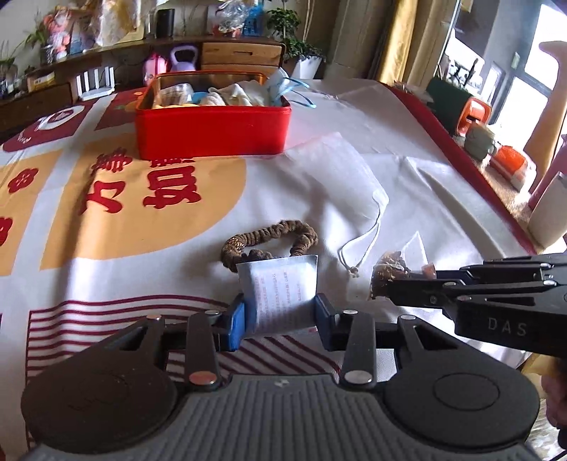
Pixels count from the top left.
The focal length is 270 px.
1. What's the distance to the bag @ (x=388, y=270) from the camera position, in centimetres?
16.6 centimetres.
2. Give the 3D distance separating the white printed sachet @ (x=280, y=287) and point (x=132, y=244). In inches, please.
5.2 inches.
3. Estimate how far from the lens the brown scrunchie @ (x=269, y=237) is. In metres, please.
0.213 metres.
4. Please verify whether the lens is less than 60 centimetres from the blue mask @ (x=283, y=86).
Yep.
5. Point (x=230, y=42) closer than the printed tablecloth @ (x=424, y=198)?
Nope.
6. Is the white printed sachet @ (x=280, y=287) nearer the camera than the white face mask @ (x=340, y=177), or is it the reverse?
The white printed sachet.
